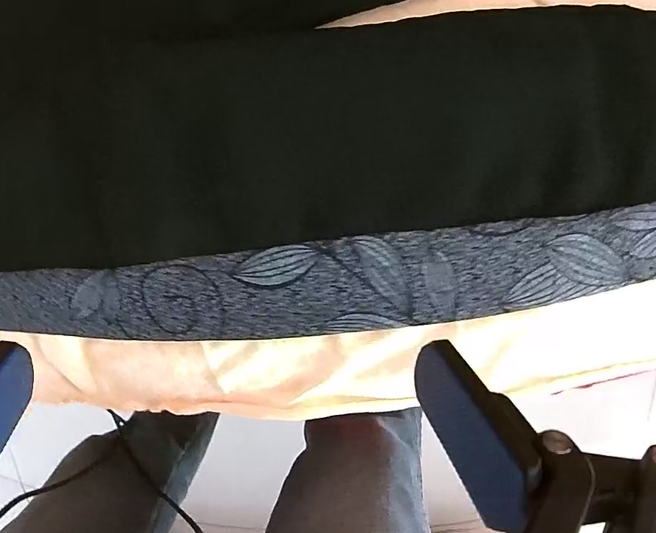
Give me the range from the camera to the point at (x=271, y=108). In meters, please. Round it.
0.21 meters
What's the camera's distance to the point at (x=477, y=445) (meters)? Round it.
0.09 meters
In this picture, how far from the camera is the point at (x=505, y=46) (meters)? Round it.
0.21 meters
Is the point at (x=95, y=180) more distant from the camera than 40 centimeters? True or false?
False
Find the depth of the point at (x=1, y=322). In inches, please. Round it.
10 inches
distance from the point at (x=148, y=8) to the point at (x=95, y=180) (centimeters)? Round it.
12 centimeters
